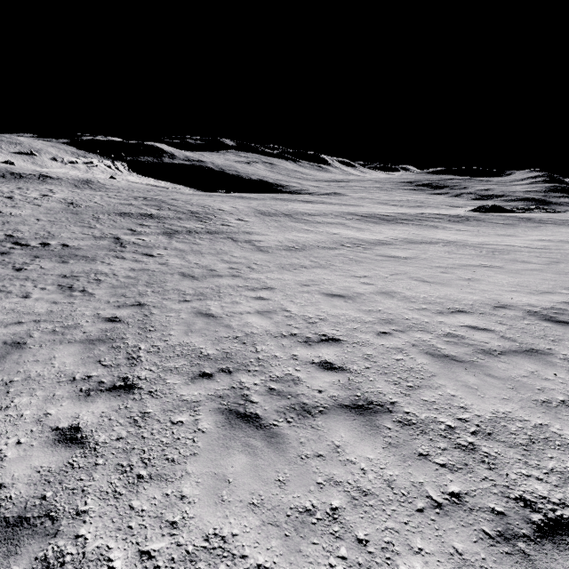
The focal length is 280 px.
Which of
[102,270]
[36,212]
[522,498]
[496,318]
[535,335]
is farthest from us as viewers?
[36,212]

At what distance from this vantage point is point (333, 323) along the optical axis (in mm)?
7266

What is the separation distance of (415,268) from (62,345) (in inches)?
510

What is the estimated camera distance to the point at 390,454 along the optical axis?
354 centimetres

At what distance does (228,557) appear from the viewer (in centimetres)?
256

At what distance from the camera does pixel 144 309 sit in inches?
322

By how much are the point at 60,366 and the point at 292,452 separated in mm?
4894

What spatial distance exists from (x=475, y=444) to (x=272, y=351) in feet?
11.8

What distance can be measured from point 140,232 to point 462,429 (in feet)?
66.4

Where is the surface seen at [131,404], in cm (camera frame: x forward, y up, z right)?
(452, -190, -243)

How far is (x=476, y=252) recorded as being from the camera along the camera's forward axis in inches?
680

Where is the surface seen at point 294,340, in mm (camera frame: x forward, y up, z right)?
(6426, -1255, 231)

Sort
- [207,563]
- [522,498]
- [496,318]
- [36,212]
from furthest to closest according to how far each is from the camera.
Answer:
[36,212] → [496,318] → [522,498] → [207,563]

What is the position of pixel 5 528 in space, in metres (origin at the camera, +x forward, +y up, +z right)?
(2.83, -2.42, -2.77)

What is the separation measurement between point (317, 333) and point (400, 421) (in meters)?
2.90

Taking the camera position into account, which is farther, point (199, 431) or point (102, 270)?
point (102, 270)

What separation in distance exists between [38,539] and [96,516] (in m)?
0.48

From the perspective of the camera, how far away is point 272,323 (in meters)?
7.29

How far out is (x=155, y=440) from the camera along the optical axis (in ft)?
12.5

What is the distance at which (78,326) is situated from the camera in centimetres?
719

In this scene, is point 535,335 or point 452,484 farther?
point 535,335

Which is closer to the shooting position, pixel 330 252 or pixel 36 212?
pixel 330 252

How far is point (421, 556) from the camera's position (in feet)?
8.34
